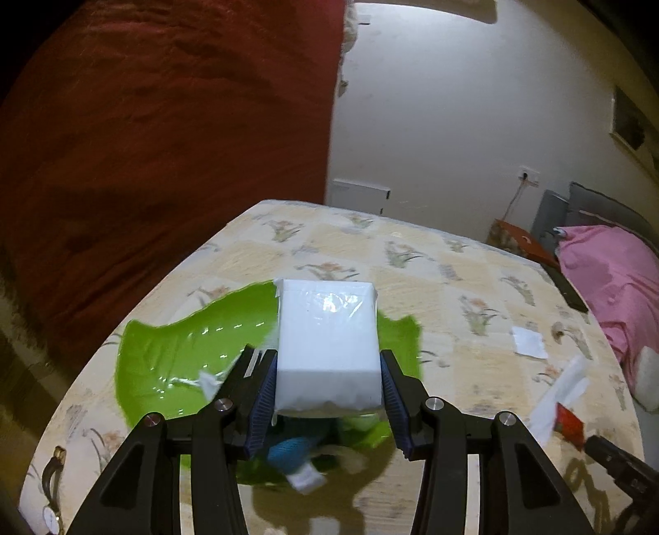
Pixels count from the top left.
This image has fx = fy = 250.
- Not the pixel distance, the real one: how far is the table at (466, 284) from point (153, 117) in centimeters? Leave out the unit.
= 65.2
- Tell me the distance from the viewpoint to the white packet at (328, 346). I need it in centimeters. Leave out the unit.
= 11.4
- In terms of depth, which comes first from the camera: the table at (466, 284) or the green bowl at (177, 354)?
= green bowl
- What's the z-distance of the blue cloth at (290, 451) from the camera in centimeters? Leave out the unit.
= 10.1
